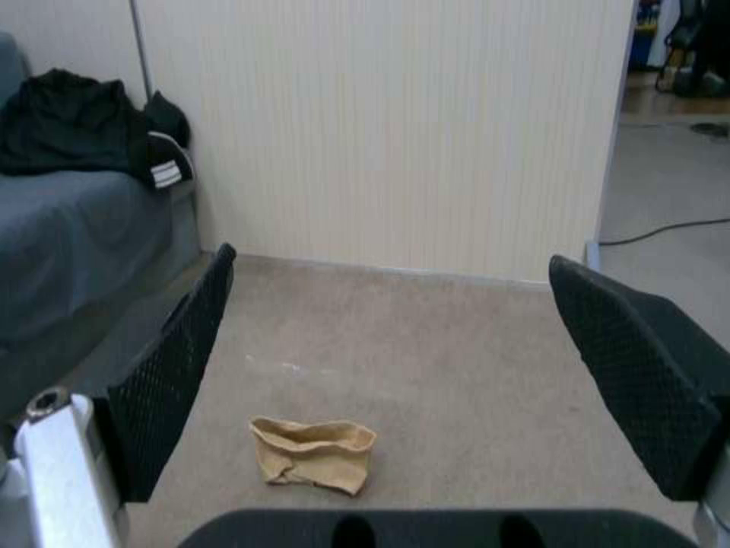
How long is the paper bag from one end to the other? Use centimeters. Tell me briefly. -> Looks like 18.7 cm.
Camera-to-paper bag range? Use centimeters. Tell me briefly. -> 59.3 cm from the camera.
